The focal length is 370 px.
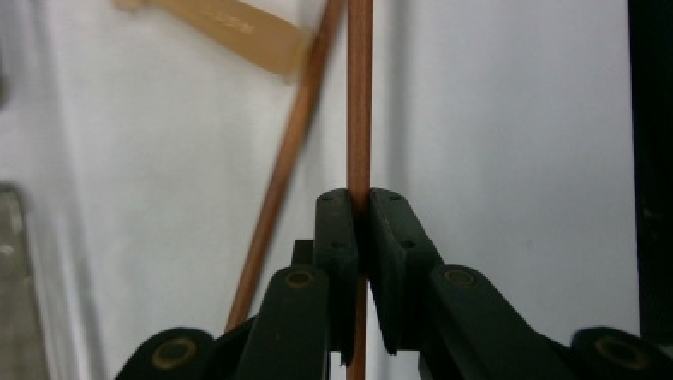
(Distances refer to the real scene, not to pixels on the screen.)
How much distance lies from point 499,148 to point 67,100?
0.172m

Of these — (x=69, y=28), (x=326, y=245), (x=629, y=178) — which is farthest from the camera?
(x=69, y=28)

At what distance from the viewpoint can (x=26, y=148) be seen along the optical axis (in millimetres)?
155

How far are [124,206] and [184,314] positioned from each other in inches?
2.00

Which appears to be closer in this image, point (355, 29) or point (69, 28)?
point (355, 29)

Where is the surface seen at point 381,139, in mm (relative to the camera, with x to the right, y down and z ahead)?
(16, -19, 137)

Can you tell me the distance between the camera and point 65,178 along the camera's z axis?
0.153m

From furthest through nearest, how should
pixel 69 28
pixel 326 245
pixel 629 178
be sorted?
pixel 69 28, pixel 629 178, pixel 326 245

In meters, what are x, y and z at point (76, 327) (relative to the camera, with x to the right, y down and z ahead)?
(-0.112, 0.059, 0.155)

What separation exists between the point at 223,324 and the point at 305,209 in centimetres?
5.8

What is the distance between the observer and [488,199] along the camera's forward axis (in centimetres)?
13.3

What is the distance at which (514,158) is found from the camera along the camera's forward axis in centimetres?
13.2

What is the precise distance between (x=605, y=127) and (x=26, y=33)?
8.91 inches

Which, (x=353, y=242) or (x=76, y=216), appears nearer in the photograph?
(x=353, y=242)

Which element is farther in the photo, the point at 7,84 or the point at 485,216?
the point at 7,84

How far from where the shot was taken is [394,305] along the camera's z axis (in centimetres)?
7.6

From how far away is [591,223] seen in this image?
129mm

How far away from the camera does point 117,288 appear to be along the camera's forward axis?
15.3 centimetres

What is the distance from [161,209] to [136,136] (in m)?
0.032

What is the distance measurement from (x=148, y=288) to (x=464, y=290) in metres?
0.133

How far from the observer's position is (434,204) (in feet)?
0.445

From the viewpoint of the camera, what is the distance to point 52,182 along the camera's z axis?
15.4 centimetres

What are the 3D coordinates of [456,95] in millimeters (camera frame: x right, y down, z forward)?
(43, -34, 133)
